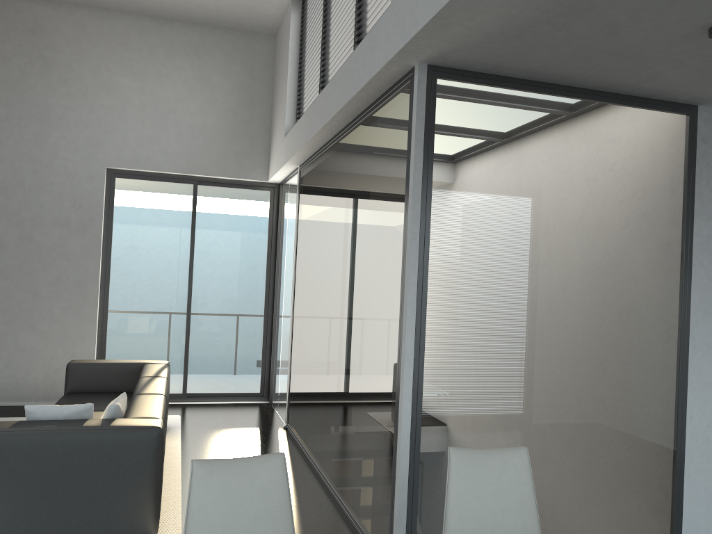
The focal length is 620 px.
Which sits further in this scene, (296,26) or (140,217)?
(140,217)

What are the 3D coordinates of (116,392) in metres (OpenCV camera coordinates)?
(-2.26, 1.18, 5.81)

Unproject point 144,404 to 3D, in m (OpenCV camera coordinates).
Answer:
(-1.39, 0.91, 4.07)

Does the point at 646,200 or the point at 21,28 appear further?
the point at 21,28

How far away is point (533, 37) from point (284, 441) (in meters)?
4.30

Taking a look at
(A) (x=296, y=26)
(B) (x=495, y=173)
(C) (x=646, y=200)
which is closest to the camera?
(B) (x=495, y=173)

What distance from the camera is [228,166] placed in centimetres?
740

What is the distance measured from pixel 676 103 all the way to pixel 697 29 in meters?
1.10

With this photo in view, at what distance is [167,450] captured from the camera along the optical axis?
530 cm

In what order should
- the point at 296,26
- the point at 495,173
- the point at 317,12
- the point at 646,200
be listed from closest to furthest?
the point at 495,173 → the point at 646,200 → the point at 317,12 → the point at 296,26

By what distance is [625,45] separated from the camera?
2847 mm

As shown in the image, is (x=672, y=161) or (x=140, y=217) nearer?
(x=672, y=161)

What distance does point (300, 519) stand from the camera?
3.97m

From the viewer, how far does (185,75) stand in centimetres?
727

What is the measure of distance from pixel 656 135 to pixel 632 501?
2.13 meters

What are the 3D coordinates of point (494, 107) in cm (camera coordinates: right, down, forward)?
(75, -86, 333)

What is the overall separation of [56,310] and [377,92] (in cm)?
492

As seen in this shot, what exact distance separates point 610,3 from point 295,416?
4568 mm

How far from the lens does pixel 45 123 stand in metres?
6.86

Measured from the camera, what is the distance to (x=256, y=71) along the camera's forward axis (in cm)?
750

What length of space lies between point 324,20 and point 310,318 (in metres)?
2.60

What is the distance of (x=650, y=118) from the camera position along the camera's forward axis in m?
3.61

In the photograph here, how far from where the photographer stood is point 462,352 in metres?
3.27
